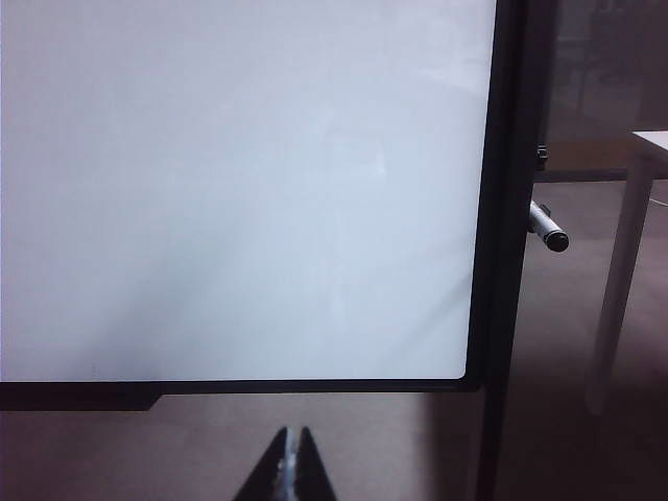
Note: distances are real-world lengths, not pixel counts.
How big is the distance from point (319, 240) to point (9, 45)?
0.903 feet

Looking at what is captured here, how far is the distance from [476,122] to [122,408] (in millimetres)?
417

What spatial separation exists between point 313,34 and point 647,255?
2.263 meters

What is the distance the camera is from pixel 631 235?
3.659 feet

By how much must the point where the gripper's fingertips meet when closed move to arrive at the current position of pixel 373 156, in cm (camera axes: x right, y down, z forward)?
(3.5, -11.1, 28.1)

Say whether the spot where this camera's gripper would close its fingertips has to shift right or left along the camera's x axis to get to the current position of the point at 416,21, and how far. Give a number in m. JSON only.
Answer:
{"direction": "right", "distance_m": 0.063}

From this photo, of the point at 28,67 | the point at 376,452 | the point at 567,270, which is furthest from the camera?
the point at 567,270

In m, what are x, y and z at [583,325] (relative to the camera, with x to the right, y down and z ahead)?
(0.860, 0.268, 1.683)

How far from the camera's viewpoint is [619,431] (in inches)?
48.93

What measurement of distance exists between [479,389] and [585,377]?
1.174m

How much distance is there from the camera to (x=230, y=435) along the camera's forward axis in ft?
4.334

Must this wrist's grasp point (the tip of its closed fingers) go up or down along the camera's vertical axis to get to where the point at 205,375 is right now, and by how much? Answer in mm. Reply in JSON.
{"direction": "down", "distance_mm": 89}

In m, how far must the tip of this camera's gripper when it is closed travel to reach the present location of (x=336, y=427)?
1.309

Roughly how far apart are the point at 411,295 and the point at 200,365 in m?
0.220

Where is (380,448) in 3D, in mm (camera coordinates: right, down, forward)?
(106, 522, 1248)

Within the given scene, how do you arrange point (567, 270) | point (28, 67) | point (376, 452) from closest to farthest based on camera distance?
point (28, 67)
point (376, 452)
point (567, 270)

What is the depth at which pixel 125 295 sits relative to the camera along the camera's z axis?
0.440 meters

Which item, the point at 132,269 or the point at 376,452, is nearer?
the point at 132,269

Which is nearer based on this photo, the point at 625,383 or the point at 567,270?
the point at 625,383

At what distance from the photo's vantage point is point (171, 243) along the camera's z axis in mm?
416

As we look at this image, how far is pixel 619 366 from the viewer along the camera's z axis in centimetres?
146.9

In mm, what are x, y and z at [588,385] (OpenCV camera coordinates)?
(696, 383, 1339)

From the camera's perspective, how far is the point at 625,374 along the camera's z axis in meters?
1.437

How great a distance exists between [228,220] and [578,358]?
4.767 ft

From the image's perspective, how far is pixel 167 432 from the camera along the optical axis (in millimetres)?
1341

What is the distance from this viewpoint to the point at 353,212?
0.398 m

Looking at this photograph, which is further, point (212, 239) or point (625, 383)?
point (625, 383)
